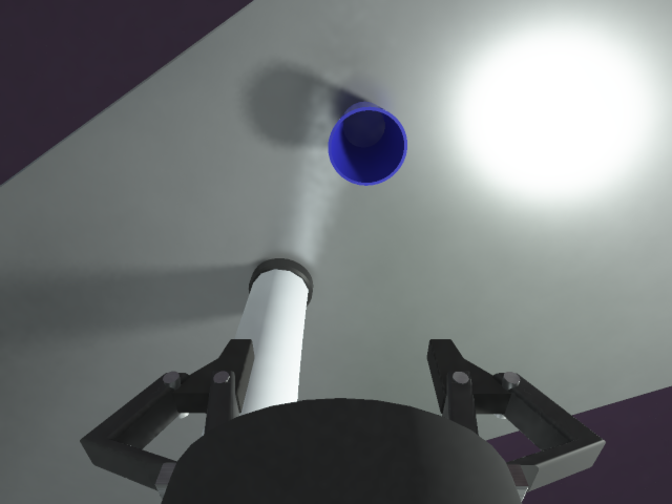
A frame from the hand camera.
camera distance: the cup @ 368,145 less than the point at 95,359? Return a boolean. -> True
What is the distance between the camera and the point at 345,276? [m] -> 0.560 m.
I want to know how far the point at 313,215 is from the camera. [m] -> 0.511 m.
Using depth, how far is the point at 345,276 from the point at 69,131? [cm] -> 123.9 cm.
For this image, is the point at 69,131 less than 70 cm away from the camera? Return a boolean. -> False
